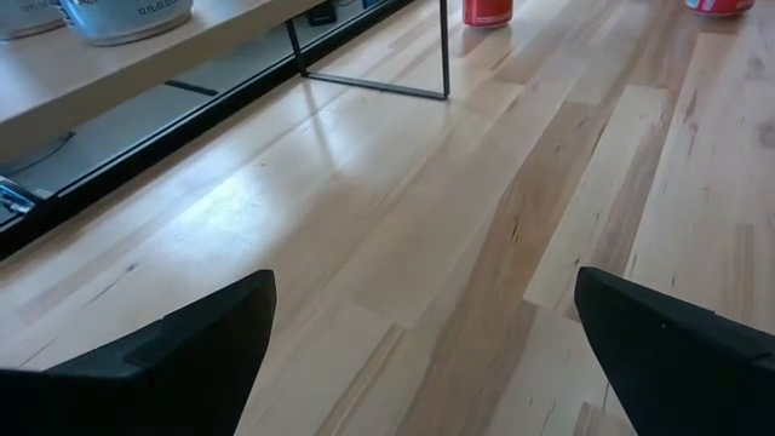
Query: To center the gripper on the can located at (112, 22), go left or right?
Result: left
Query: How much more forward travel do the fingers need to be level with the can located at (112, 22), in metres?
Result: 0.09m
